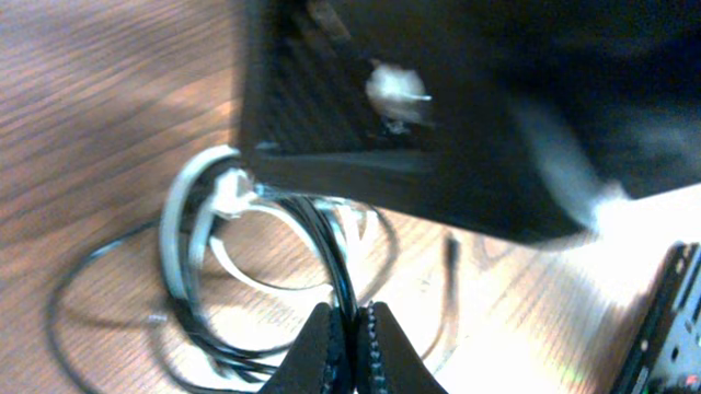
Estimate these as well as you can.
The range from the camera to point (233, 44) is 283 mm.
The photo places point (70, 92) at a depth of 235 mm.
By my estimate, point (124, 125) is 242 mm from the camera.
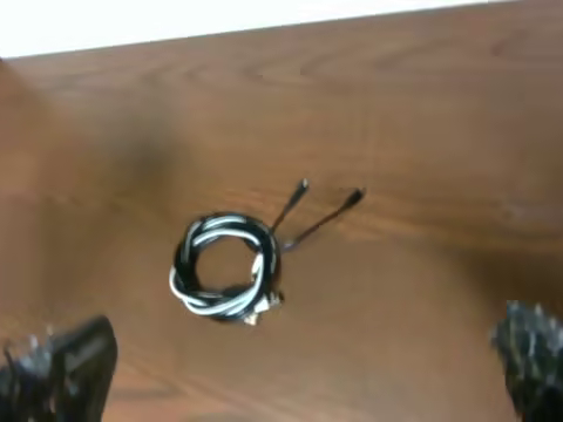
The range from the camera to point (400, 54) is 477 mm.
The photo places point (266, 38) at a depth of 589 mm.
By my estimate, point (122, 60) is 705 mm from the camera.
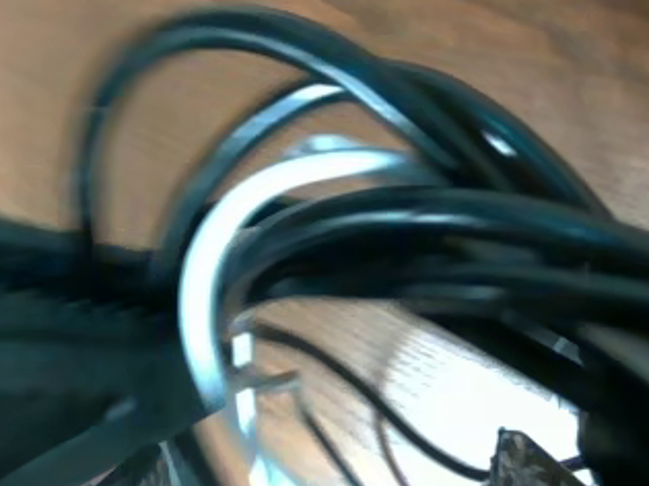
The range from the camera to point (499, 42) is 246 mm.
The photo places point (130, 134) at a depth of 369 mm.
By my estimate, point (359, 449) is 298 mm from the camera.
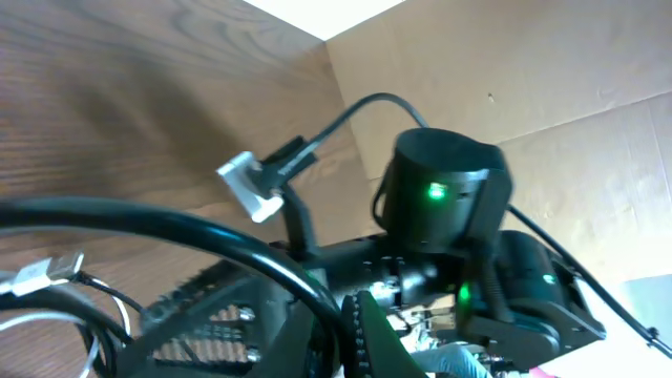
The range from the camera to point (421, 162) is 183 mm.
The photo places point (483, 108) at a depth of 843 mm.
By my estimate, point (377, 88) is 922 mm from the camera.
